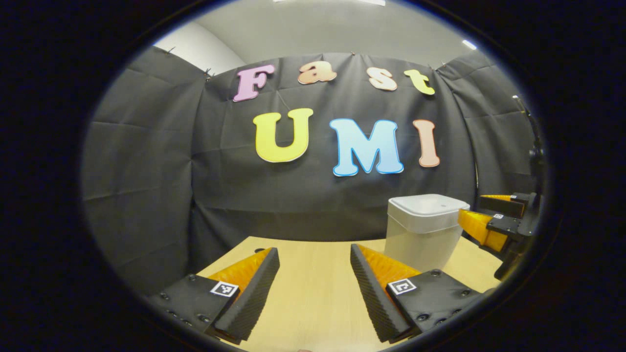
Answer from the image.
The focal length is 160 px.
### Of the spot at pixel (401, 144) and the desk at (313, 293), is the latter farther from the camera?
nope

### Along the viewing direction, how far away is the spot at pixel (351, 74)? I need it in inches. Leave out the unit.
30.6

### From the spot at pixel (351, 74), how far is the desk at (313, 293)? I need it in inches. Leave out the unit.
51.2

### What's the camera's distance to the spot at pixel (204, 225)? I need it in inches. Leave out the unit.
34.4

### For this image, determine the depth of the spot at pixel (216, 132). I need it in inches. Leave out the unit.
33.4

